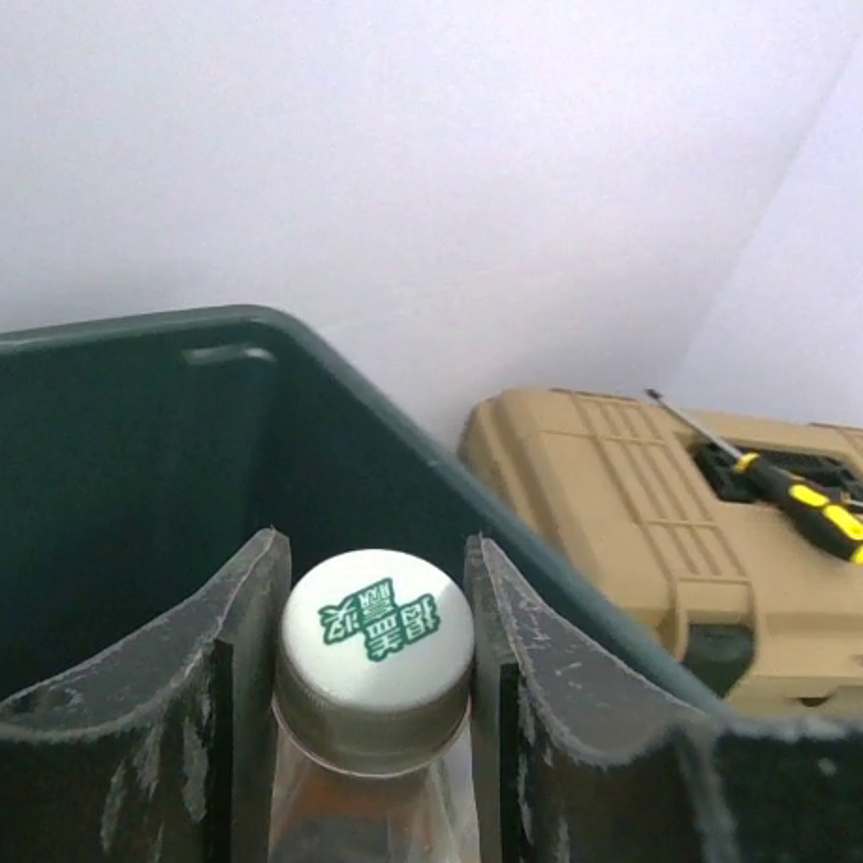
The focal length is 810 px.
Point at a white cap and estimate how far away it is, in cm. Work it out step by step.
Position in the image: (376, 625)
Endpoints: (366, 775), (384, 550)
Size in pixels = √((384 - 366)² + (775 - 550)²) = 226 px
Physical size ≈ 3.1 cm
Distance from the camera = focal length · physical size / size in pixels = 810 · 3.1 / 226 = 11.1 cm
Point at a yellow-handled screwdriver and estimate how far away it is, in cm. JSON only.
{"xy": [826, 525], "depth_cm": 52.9}
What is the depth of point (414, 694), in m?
0.107
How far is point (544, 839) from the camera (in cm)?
6.7
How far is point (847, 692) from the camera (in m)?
0.549
